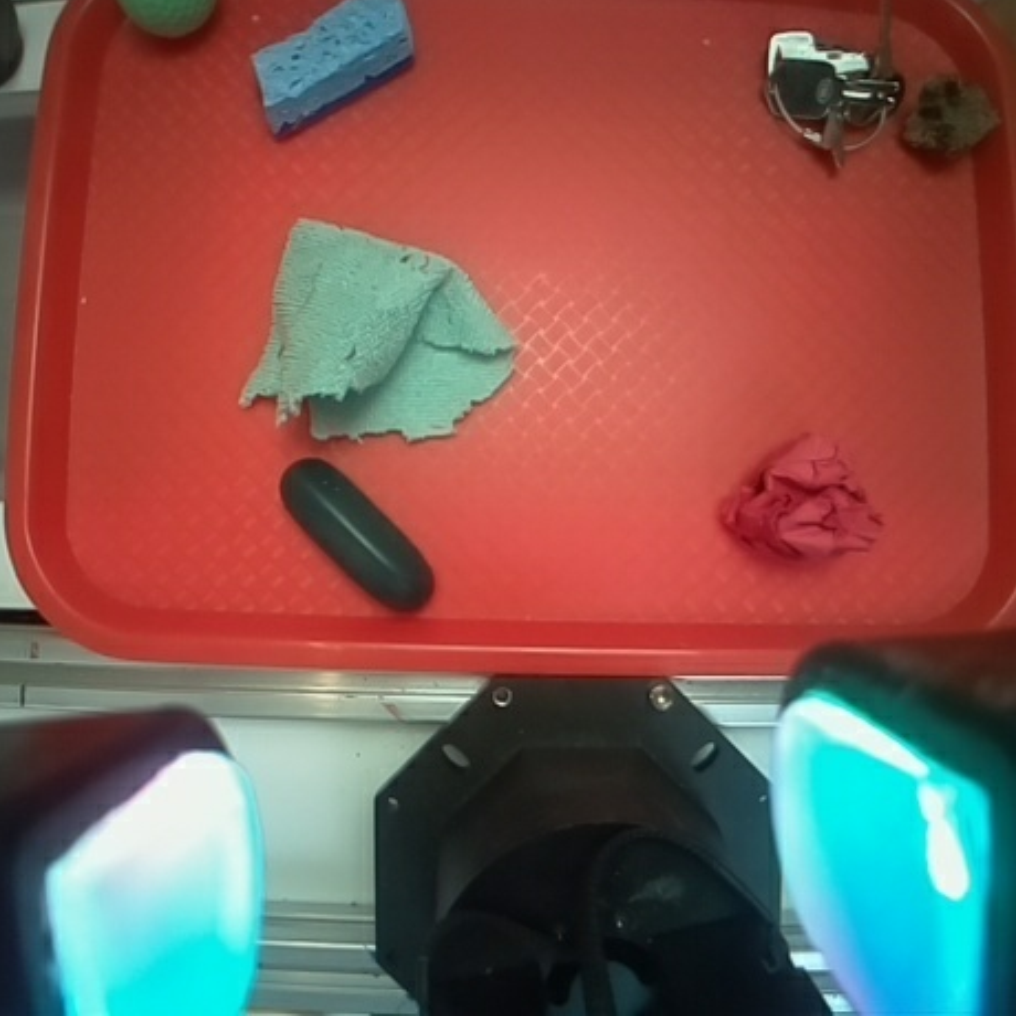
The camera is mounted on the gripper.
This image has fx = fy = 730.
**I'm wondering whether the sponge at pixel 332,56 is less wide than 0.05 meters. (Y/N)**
Y

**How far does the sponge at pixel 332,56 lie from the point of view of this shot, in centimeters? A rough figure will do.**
28

